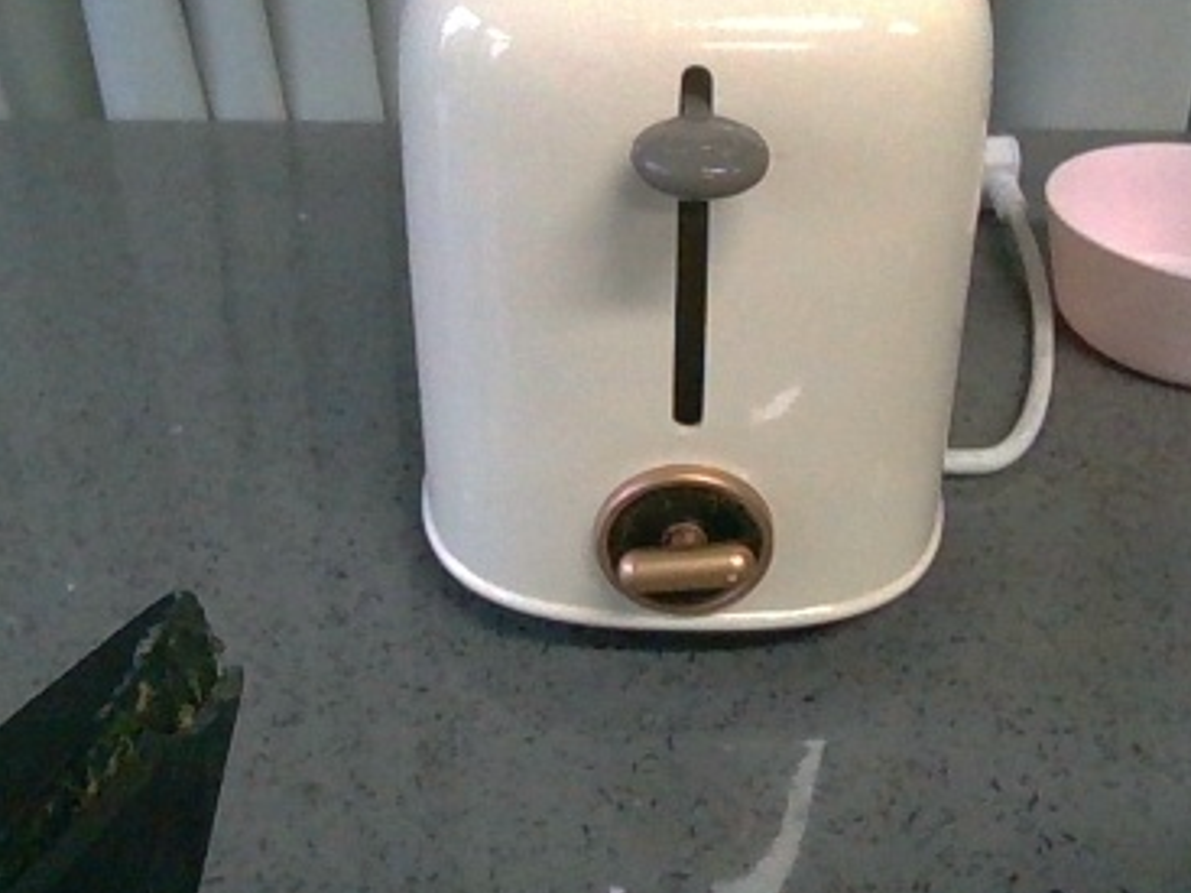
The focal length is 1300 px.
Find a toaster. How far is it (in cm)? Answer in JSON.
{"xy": [696, 138], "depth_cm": 22.3}
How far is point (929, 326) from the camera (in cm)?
27.2
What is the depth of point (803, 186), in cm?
24.5
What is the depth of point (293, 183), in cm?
56.9
